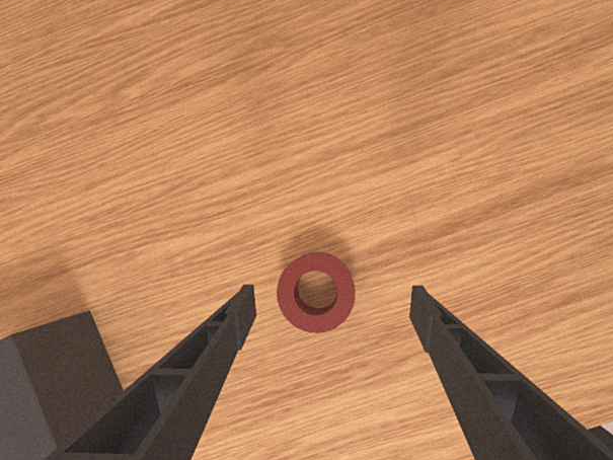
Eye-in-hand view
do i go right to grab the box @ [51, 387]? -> No.
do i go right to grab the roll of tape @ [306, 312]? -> No.
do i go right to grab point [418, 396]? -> Yes.
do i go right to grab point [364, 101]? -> Yes.
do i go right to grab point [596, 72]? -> Yes.
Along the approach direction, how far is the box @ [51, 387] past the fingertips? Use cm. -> 2.0cm ahead.
